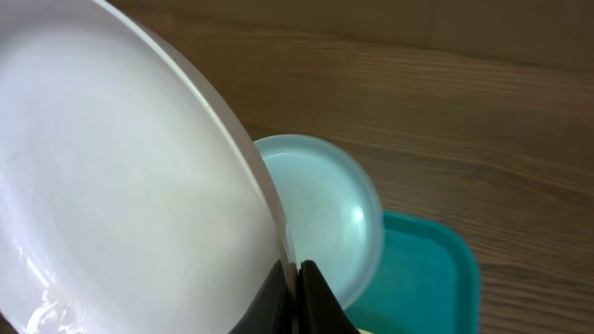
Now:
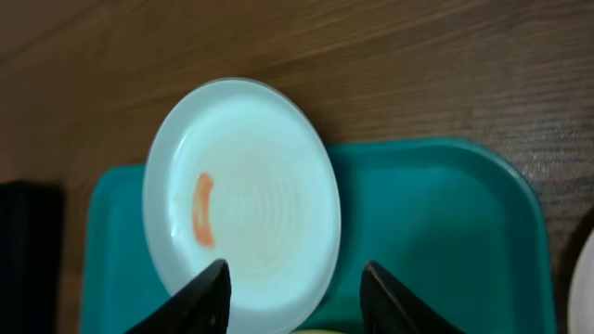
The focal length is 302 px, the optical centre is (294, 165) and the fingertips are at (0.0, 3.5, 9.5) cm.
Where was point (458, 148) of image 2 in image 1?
[443, 232]
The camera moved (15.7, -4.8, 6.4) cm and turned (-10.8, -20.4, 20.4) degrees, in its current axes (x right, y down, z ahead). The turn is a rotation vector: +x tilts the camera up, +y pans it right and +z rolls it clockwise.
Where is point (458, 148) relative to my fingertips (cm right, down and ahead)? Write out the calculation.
In image 1: (443, 232)
Lens distortion: small
Without the rotation = (443, 232) rotated by (10.8, 20.4, -20.4) degrees = (619, 91)
Parallax in x = 619 - 458 = 161 px
Pixels from centre = 619 - 294 = 325 px
Depth = (focal length × move right - pixels from centre × move ahead) / parallax = (302 × 15.7 - 325 × 6.4) / 161 = (4741.4 - 2080) / 161 = 2661.4 / 161 = 16.5 cm
Right of the camera = (x - centre x) × depth / focal length = (458 - 294) × 16.5 / 302 = 9.0 cm
Down from the camera = (y - centre y) × depth / focal length = (148 - 165) × 16.5 / 302 = -0.9 cm
Offset = (right, down, depth) - fingertips = (9.0, -0.9, 16.5) - (0.0, 3.5, 9.5) = (9.0, -4.4, 7.0) cm
Between the fingers? no
